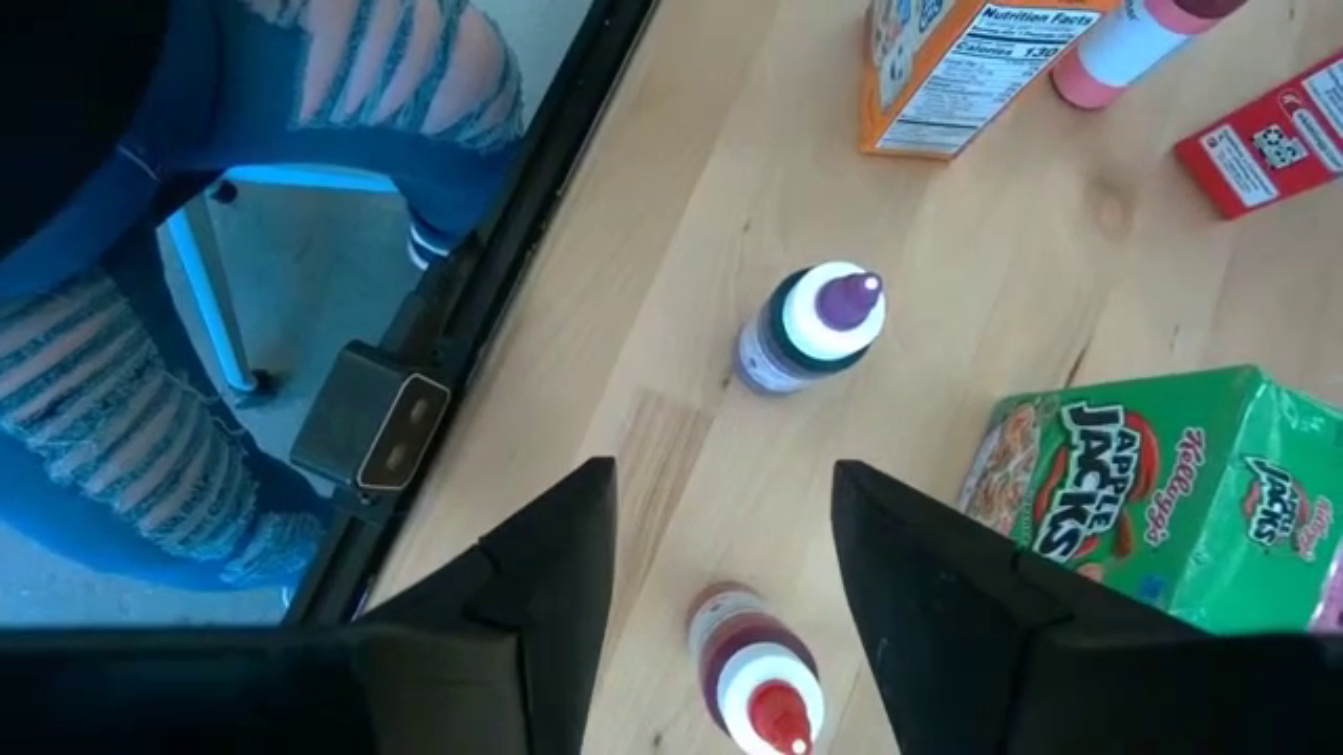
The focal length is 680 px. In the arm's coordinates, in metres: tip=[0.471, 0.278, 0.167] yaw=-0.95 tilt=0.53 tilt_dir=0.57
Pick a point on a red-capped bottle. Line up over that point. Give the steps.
Red-capped bottle: at (752, 659)
Spot straight below the gripper: (680, 488)
Error right in the image ≈ 0.015 m
Error up in the image ≈ -0.046 m
Image right, in the arm's axes = (cos(yaw), sin(yaw)) = (cos(-0.95), sin(-0.95)) = (0.582, -0.813)
Image up, in the arm's axes = (-sin(yaw), cos(yaw)) = (0.813, 0.582)
Move = error right · image right + error up · image up = 0.015 · (0.582, -0.813) + (-0.046) · (0.813, 0.582) = (-0.029, -0.039) m
New position = tip + move = (0.471, 0.278) + (-0.029, -0.039) = (0.442, 0.239) m
Distance to move = √((-0.029)² + (-0.039)²) = 0.049 m
Lined up to begin with (within 0.02 m)? 0.049 ≥ 0.02, so no
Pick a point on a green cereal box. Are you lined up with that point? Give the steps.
Green cereal box: at (1163, 479)
Spot straight below the gripper: (680, 488)
Error right in the image ≈ 0.129 m
Error up in the image ≈ 0.003 m
Image right, in the arm's axes = (cos(yaw), sin(yaw)) = (cos(-0.95), sin(-0.95)) = (0.582, -0.813)
Image up, in the arm's axes = (-sin(yaw), cos(yaw)) = (0.813, 0.582)
Move = error right · image right + error up · image up = 0.129 · (0.582, -0.813) + 0.003 · (0.813, 0.582) = (0.078, -0.103) m
New position = tip + move = (0.471, 0.278) + (0.078, -0.103) = (0.549, 0.175) m
Distance to move = √(0.078² + (-0.103)²) = 0.129 m
Lined up (within 0.02 m)? 0.129 ≥ 0.02, so no
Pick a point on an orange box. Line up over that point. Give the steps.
Orange box: at (957, 51)
Spot straight below the gripper: (680, 488)
Error right in the image ≈ 0.087 m
Error up in the image ≈ 0.143 m
Image right, in the arm's axes = (cos(yaw), sin(yaw)) = (cos(-0.95), sin(-0.95)) = (0.582, -0.813)
Image up, in the arm's axes = (-sin(yaw), cos(yaw)) = (0.813, 0.582)
Move = error right · image right + error up · image up = 0.087 · (0.582, -0.813) + 0.143 · (0.813, 0.582) = (0.167, 0.012) m
New position = tip + move = (0.471, 0.278) + (0.167, 0.012) = (0.638, 0.290) m
Distance to move = √(0.167² + 0.012²) = 0.167 m
Lined up to begin with (within 0.02 m)? 0.167 ≥ 0.02, so no
